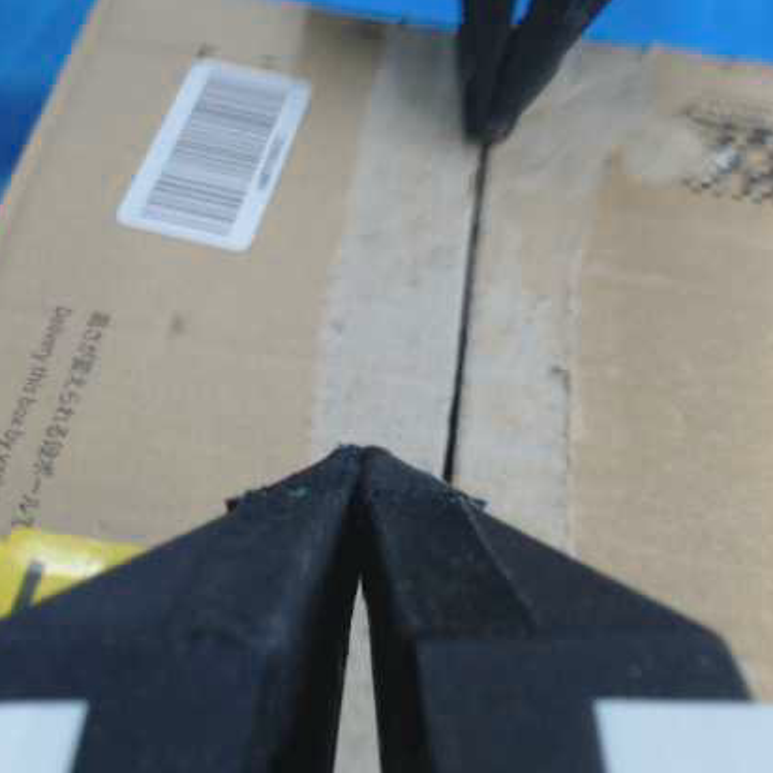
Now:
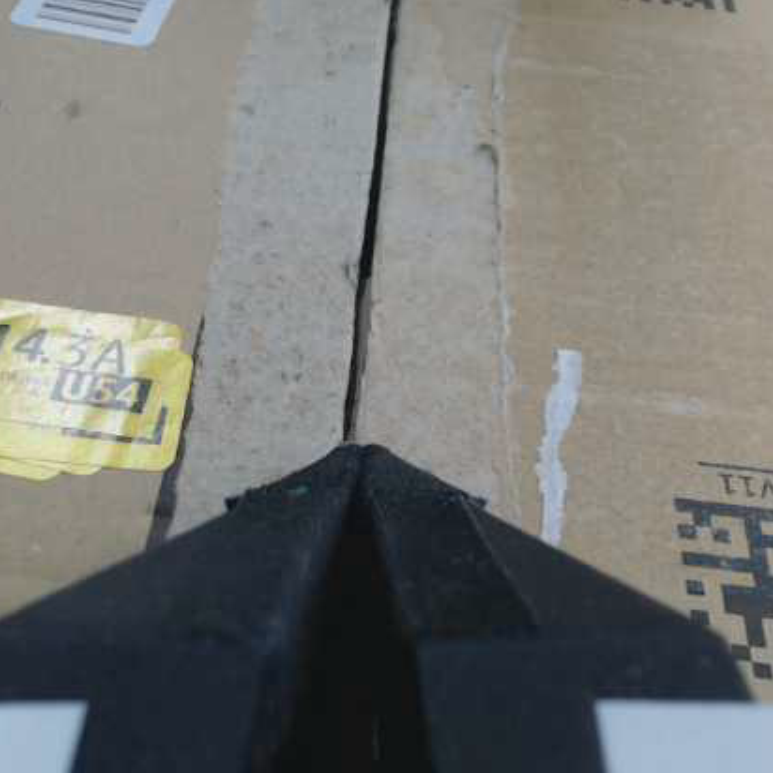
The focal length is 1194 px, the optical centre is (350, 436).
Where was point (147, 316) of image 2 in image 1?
hidden
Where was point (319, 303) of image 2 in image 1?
hidden
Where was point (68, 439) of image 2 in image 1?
hidden
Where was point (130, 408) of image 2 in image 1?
hidden
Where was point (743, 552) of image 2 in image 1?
out of view
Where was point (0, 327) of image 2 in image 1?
hidden
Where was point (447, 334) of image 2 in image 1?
hidden
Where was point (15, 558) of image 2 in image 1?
out of view
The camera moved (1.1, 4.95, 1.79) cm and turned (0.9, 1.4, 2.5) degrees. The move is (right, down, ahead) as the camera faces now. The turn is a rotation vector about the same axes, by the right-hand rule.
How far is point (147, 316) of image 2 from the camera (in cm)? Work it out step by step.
In image 1: hidden, so can't triangulate
Depth by eye: about 19.0 cm
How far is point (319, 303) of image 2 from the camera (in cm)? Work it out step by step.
In image 1: hidden, so can't triangulate
Depth by eye: about 19.3 cm
